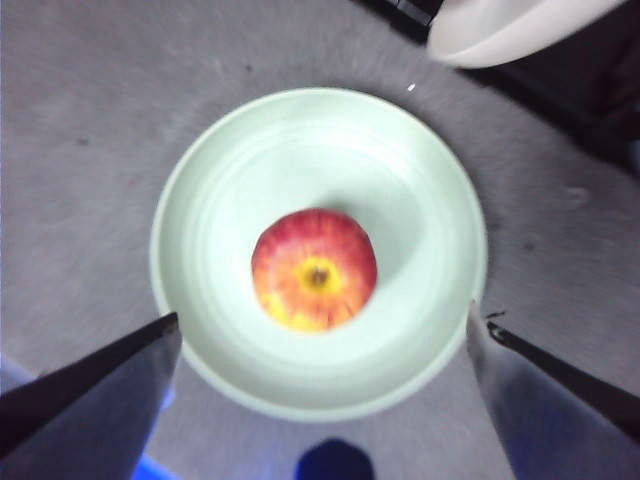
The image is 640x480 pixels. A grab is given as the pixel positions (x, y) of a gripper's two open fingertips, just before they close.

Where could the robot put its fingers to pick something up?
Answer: [[277, 202], [355, 336]]

